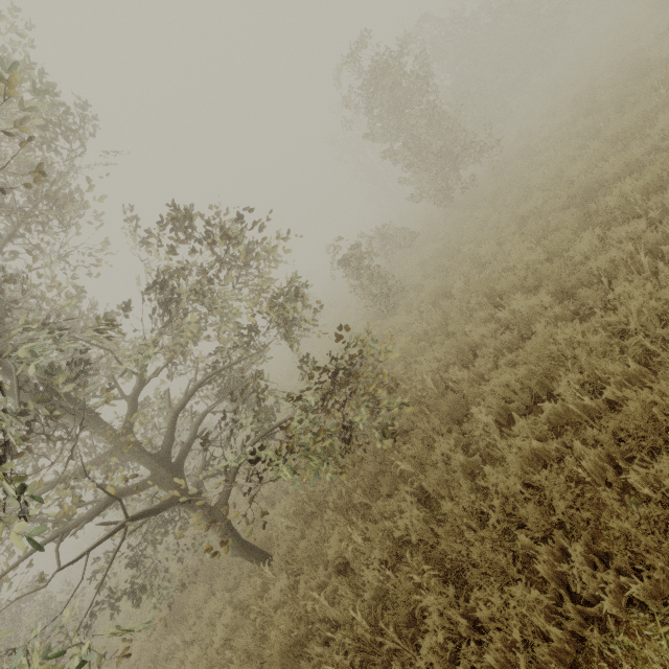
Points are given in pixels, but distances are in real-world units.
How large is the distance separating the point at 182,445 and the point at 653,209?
9.03 meters

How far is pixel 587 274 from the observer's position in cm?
521

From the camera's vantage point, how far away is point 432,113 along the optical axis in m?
12.3

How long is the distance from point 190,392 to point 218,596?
4552 millimetres

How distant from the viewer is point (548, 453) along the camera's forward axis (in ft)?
12.9

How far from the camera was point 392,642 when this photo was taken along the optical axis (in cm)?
345

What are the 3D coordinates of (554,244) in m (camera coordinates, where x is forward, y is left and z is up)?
(6.45, -4.24, 1.74)

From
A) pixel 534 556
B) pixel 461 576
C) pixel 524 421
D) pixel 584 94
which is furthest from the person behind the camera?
pixel 584 94

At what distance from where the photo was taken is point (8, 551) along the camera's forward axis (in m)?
5.13

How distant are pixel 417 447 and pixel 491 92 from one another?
73.9 feet

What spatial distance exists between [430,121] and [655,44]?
6905mm

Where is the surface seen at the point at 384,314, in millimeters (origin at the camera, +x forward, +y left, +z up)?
(12273, -1822, 748)

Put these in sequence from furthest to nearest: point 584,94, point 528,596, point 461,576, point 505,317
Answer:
1. point 584,94
2. point 505,317
3. point 461,576
4. point 528,596

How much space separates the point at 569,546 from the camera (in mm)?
3113

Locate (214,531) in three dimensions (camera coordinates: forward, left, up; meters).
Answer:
(6.01, 2.15, -3.54)

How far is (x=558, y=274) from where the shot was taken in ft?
18.4

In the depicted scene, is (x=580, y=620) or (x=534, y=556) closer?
(x=580, y=620)

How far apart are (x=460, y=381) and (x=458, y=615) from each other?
3.49m

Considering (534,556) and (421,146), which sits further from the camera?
(421,146)

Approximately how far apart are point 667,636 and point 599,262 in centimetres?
436

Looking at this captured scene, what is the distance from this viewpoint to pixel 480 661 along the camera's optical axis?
3.14 metres

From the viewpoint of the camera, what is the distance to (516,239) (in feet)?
26.5

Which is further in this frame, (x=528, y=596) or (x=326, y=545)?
(x=326, y=545)
